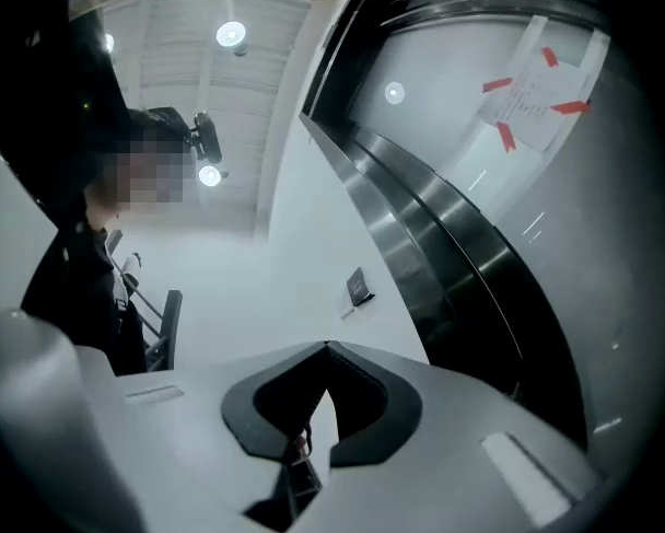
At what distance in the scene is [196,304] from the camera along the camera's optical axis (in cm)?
289.1

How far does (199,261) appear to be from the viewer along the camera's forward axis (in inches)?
138.20

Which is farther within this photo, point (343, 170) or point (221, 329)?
point (221, 329)

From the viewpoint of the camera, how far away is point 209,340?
2.602 meters

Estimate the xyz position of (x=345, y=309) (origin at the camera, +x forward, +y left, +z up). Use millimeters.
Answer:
(546, -42, -144)

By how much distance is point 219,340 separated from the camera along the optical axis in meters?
2.678

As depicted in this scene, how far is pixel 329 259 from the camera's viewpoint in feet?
2.284

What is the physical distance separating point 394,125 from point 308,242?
29.87 inches

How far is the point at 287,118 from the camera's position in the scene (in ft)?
10.354

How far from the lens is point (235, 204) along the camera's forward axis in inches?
197.26

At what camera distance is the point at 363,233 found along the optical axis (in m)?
0.484

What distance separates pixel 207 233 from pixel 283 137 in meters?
3.412

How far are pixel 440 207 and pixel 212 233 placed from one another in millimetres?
5399

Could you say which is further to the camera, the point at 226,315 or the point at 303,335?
the point at 226,315

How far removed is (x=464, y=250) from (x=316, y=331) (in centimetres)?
69.3

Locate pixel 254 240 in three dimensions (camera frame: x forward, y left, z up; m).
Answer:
(4.543, 2.294, 0.767)

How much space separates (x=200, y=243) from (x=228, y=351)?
302.0cm

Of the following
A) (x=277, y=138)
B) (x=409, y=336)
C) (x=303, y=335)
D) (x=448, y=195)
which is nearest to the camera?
(x=409, y=336)

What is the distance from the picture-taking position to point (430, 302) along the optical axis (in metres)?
0.234

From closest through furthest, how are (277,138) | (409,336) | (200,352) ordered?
1. (409,336)
2. (200,352)
3. (277,138)

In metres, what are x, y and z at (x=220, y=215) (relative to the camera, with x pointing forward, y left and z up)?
(4.659, 3.666, 1.673)

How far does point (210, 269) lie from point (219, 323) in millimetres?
1416

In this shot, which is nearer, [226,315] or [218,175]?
[226,315]
